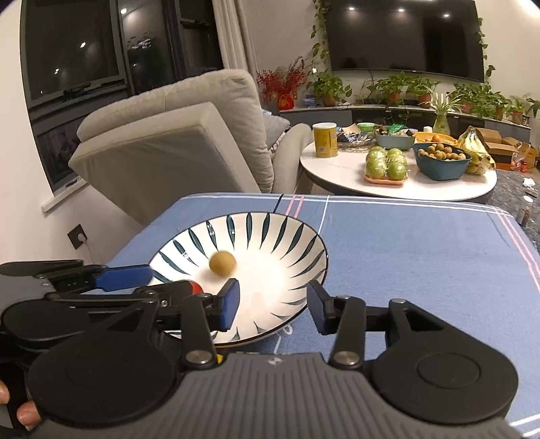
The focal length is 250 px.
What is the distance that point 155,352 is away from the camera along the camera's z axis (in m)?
0.05

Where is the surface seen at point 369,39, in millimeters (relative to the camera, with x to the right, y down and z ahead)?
(908, -1736, 1752)

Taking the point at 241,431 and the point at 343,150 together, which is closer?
the point at 241,431

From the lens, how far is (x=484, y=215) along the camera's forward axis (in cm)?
27.4

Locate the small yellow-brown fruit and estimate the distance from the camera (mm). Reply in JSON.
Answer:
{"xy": [221, 264], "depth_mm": 253}

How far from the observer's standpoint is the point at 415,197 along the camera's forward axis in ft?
1.84

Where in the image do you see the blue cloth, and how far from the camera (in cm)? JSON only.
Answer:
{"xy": [422, 243], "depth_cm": 25.7}

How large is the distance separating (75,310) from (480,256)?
0.36 metres

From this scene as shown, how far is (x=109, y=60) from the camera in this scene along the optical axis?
966mm

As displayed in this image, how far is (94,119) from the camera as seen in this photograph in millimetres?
572

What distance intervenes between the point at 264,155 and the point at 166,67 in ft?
4.99

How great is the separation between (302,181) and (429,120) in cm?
183.7

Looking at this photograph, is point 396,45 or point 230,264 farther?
point 396,45

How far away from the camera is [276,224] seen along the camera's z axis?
291 mm

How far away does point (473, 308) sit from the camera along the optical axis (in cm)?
16.7

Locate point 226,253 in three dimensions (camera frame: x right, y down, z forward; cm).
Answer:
(-4.9, 3.1, 25.9)

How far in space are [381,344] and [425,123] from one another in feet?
7.85

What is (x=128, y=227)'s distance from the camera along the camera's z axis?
1216 millimetres

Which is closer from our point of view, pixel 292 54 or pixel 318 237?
pixel 318 237
